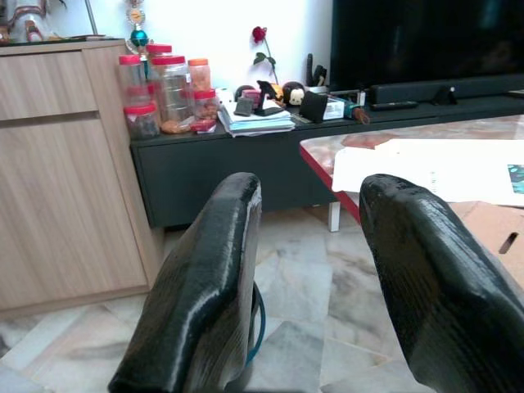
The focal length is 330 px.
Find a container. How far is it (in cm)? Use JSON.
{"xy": [199, 65], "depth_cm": 119.5}
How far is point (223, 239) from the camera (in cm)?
6.3
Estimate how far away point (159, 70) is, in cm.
109.4
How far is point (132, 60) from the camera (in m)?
1.04
